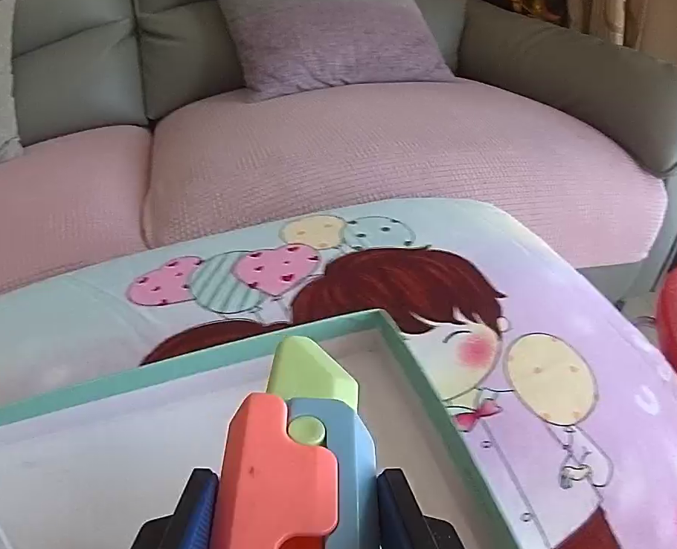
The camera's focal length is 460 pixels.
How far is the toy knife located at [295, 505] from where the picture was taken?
9.9 cm from the camera.

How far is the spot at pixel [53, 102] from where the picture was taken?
72.8 cm from the camera.

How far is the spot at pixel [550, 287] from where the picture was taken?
31.4 cm from the camera.

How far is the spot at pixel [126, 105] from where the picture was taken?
81.8 cm from the camera.

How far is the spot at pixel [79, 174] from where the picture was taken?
56.4 cm from the camera.

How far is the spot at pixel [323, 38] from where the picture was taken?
74.5 cm from the camera.

